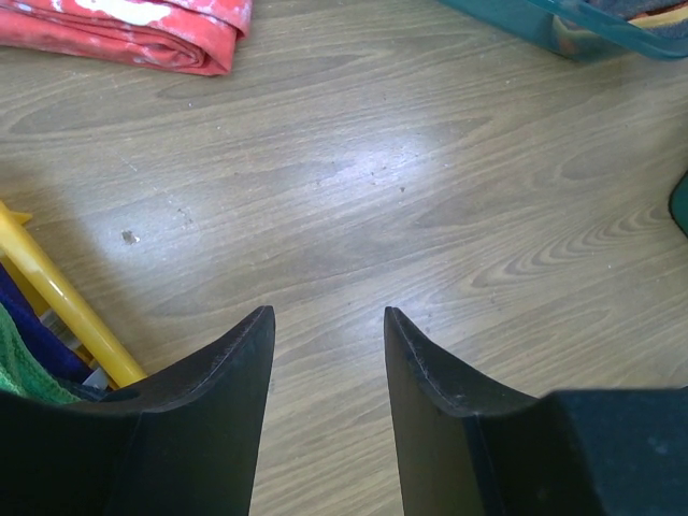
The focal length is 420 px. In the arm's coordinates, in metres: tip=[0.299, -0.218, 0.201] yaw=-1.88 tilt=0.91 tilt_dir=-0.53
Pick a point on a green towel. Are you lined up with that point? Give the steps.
Green towel: pixel (25, 378)
Going straight down, the gripper lands at: (273, 288)
Gap right in the image ≈ -0.118 m
Gap up in the image ≈ -0.030 m
Image right, in the arm's axes = (cos(yaw), sin(yaw)) = (cos(-1.88), sin(-1.88)) = (-0.304, -0.953)
Image up, in the arm's axes = (-sin(yaw), cos(yaw)) = (0.953, -0.304)
Move = gap right × image right + gap up × image up = -0.118 × (-0.304, -0.953) + (-0.030) × (0.953, -0.304) = (0.007, 0.122) m
Target = tip + move = (0.299, -0.218) + (0.007, 0.122) = (0.306, -0.096) m
Length of the move = √(0.007² + 0.122²) = 0.122 m
Lined up (within 0.02 m)? 0.122 ≥ 0.02, so no
